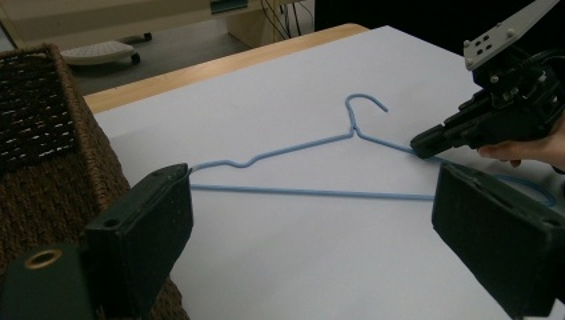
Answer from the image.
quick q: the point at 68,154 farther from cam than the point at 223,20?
No
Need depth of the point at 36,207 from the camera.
27.9 centimeters
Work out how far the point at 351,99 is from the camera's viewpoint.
43.4 centimeters
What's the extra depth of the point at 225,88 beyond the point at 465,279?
20.4 centimeters
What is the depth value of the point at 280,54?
57.8 centimeters
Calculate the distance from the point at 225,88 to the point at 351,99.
19.2 centimeters
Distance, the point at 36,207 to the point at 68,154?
7.4 centimeters
